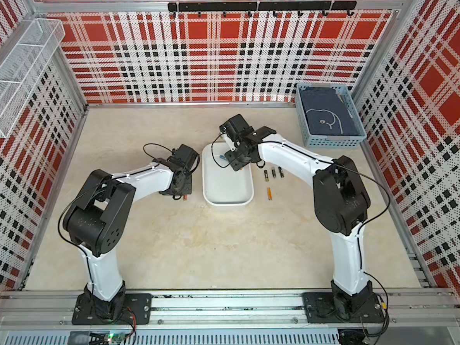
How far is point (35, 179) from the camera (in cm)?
94.2
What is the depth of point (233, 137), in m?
0.78
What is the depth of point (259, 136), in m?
0.71
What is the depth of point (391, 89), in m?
1.02
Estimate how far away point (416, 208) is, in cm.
90.4
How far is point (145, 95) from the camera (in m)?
1.27
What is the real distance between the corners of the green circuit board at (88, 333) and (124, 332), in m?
0.11
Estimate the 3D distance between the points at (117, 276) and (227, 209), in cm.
40.1
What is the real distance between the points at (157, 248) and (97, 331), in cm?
24.4
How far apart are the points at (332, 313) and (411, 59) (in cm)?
80.4
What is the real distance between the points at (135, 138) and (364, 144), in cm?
92.5
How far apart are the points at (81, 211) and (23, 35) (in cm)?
61.4
